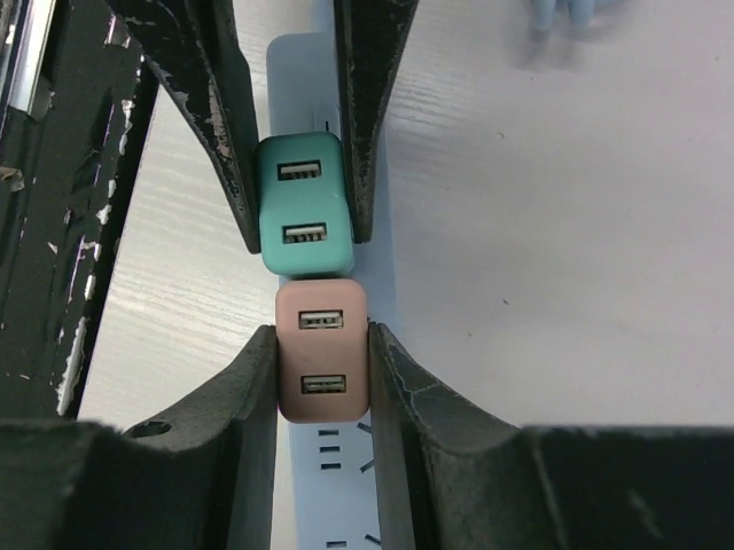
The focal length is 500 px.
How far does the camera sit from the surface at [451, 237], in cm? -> The camera is 21.5 centimeters from the surface at [451, 237].
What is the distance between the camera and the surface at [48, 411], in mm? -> I'd estimate 218 millimeters.
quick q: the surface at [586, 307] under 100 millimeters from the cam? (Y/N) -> N
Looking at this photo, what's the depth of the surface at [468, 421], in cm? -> 7.8 centimeters.
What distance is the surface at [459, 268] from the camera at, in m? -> About 0.216 meters from the camera.
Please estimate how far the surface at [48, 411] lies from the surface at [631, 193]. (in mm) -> Just about 275 millimeters.
